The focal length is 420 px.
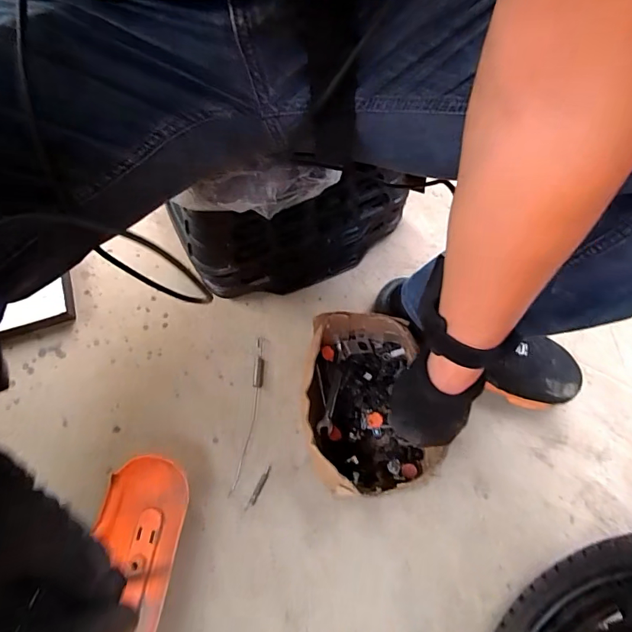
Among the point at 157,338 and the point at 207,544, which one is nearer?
the point at 207,544

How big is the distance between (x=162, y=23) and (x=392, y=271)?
0.44 m

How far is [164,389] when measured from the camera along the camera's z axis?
22.96 inches

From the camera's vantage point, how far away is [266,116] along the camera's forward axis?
0.33 metres

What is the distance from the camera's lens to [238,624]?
19.89 inches

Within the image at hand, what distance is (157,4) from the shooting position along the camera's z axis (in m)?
0.26

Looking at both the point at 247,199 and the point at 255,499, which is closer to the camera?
the point at 247,199

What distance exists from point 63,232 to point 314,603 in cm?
48.1

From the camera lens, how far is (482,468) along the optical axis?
1.785 feet

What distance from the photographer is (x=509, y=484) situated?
1.755 feet

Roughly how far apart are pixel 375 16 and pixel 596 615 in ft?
1.87

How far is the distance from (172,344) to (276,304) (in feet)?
0.52

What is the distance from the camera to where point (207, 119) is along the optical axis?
0.32 m

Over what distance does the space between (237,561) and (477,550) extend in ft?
0.96

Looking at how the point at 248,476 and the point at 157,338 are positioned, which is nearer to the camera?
the point at 248,476

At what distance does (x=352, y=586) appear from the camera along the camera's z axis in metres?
0.51

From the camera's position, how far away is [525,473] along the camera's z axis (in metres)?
0.54

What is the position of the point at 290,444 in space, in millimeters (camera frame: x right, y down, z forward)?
(-33, 168, 556)

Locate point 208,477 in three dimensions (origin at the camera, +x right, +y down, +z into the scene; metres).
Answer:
(-0.139, 0.207, 0.544)

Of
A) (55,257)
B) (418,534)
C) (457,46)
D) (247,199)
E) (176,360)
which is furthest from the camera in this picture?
(176,360)

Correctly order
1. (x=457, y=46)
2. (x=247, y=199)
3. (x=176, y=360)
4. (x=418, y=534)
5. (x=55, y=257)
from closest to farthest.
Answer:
1. (x=457, y=46)
2. (x=55, y=257)
3. (x=247, y=199)
4. (x=418, y=534)
5. (x=176, y=360)

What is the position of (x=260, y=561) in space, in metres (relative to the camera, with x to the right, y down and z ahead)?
(-0.068, 0.300, 0.516)

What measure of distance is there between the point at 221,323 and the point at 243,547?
29.2 cm
